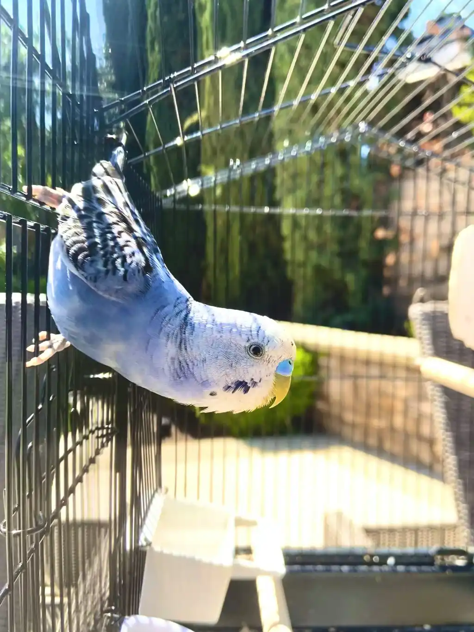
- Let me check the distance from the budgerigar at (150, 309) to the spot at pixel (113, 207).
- 0.037 m
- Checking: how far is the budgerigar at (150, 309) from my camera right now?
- 0.205 m
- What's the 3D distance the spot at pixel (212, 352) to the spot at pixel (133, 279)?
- 0.034 m
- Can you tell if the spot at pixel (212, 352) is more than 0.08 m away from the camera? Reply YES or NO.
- YES
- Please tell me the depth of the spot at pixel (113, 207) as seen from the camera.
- 0.214 m
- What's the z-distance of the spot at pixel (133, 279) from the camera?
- 0.204 m
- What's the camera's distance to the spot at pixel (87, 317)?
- 0.203 m
